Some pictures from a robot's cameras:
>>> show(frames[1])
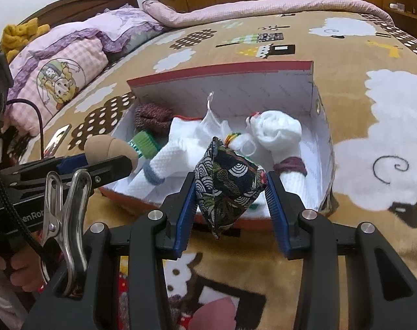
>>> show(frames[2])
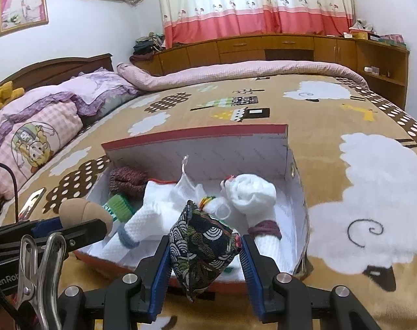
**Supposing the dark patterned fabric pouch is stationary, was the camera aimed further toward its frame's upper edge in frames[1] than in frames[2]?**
no

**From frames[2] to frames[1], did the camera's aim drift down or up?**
down

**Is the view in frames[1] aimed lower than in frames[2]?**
yes

